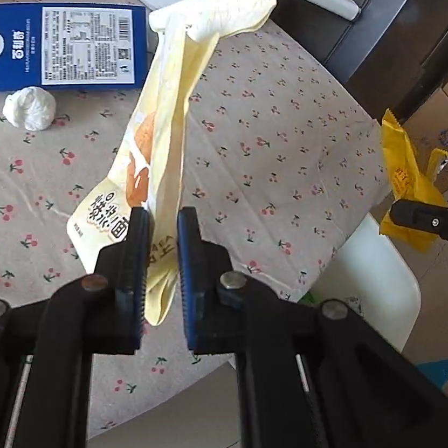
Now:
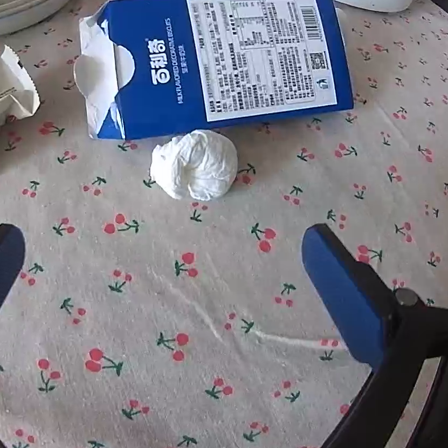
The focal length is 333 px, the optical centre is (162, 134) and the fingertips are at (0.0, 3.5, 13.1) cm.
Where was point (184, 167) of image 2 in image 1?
[21, 107]
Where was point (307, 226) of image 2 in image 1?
[97, 154]
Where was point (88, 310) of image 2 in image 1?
out of view
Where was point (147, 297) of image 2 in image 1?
out of view
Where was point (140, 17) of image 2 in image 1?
[13, 16]
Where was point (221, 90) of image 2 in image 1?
[53, 66]
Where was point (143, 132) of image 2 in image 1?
[3, 88]
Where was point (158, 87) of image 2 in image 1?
[15, 61]
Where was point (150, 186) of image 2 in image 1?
[2, 121]
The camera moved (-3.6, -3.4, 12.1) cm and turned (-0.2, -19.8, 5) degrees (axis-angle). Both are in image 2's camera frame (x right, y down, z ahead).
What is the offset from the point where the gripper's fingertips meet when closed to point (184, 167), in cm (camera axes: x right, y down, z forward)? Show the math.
Match in image 1: (21, 107)
Lens distortion: large, but it mostly cancels out here
With the camera's turn undone = (21, 107) rotated by (0.2, 19.8, -5) degrees = (142, 115)
Parallax in y = 115 − 167 = -52 px
Pixels from centre = 115 − 134 = -19 px
Depth = (focal length × move down − pixels from centre × move ahead) ÷ parallax = (333 × (-3.4) − (-19) × 12.1) ÷ (-52) = (-1132.2 − (-229.9)) ÷ (-52) = -902.3 ÷ (-52) = 17.4 cm
Right of the camera = (x − centre x) × depth ÷ focal length = (184 − 162) × 17.4 ÷ 333 = 1.1 cm
Down from the camera = (y − centre y) × depth ÷ focal length = (167 − 134) × 17.4 ÷ 333 = 1.7 cm
From the fingertips = (right, down, depth) − fingertips = (1.1, 1.7, 17.4) − (0.0, 3.5, 13.1) = (1.1, -1.8, 4.3) cm
Between the fingers? no
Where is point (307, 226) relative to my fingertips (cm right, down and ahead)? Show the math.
Match in image 1: (97, 154)
Lens distortion: too large to triangulate
Depth ≈ 16.9 cm
Right of the camera ≈ 8.1 cm
Down from the camera ≈ 5.1 cm
From the fingertips = (right, down, depth) − fingertips = (8.1, 5.1, 16.9) − (0.0, 3.5, 13.1) = (8.1, 1.6, 3.8) cm
Between the fingers? no
